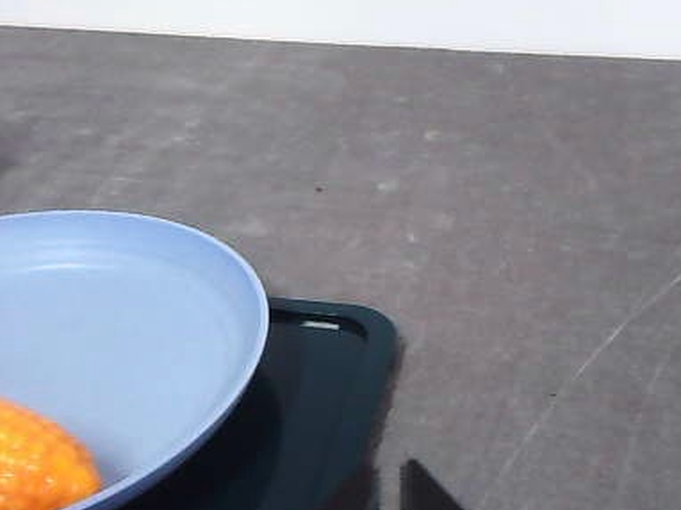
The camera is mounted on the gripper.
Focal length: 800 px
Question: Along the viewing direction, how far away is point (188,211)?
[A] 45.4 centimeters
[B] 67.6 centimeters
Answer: [A]

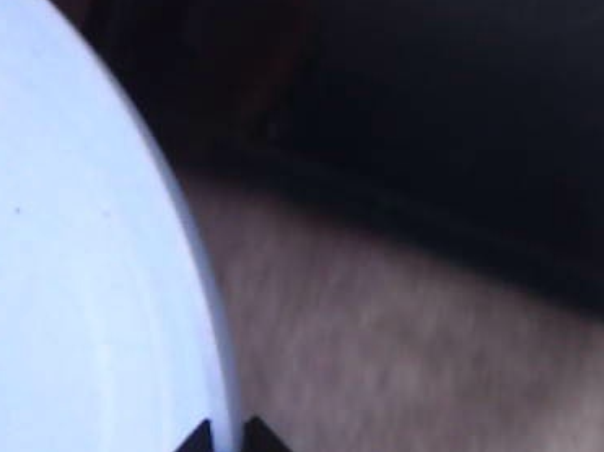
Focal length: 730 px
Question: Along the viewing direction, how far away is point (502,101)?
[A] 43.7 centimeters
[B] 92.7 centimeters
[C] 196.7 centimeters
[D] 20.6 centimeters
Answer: [D]

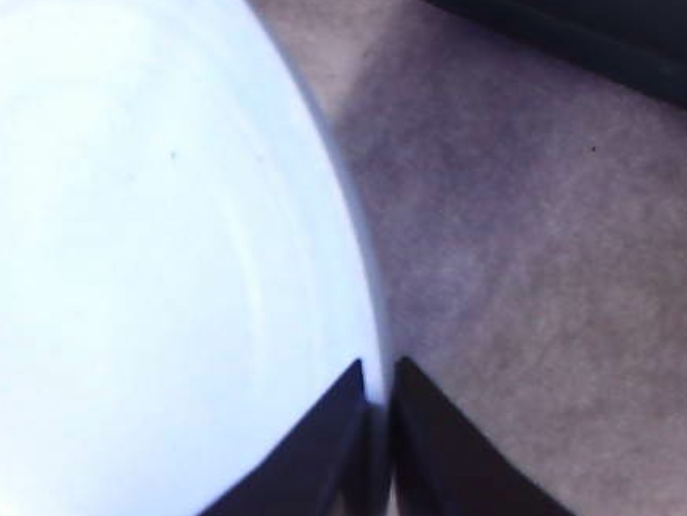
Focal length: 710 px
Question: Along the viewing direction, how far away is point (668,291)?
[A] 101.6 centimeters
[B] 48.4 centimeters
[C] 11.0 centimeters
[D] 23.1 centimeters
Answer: [D]

